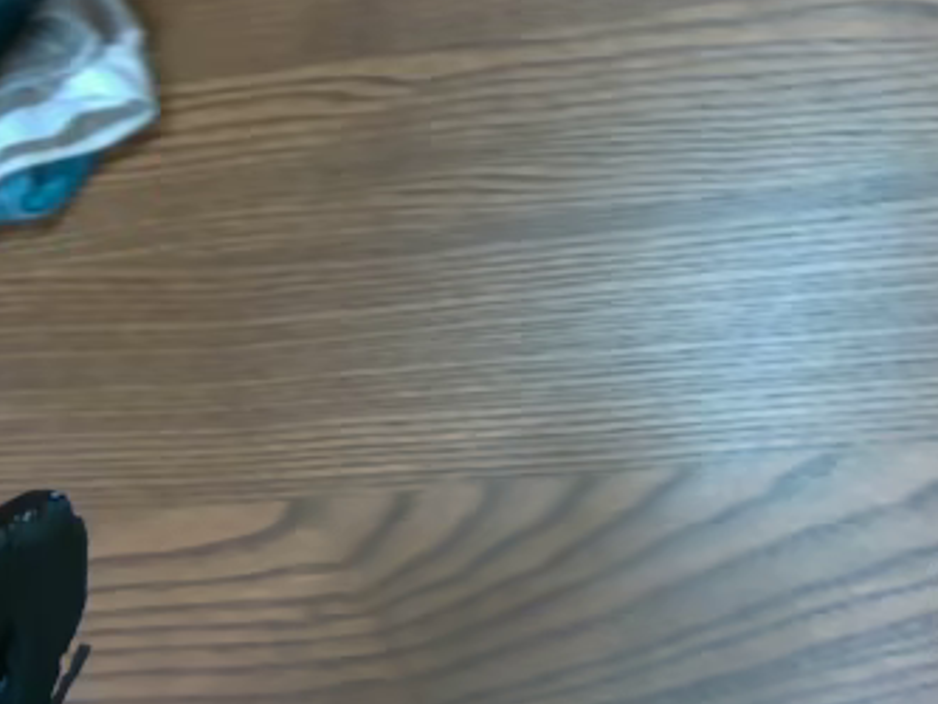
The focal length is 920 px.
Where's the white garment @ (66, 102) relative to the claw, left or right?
Left

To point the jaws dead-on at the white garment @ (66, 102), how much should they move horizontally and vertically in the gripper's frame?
Left by 6.4 in, then down by 1.2 in

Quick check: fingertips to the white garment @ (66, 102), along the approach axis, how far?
Approximately 9.3 in

